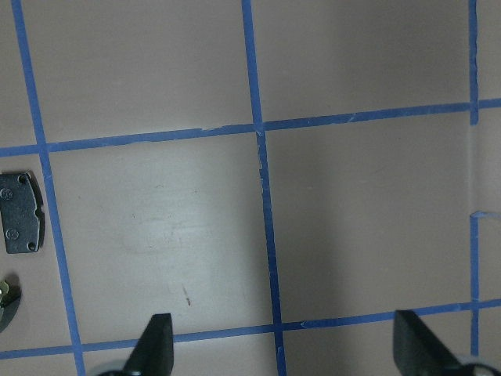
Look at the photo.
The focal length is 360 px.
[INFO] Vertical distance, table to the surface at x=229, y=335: 0 mm.
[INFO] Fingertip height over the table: 259 mm.
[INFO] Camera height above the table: 409 mm.
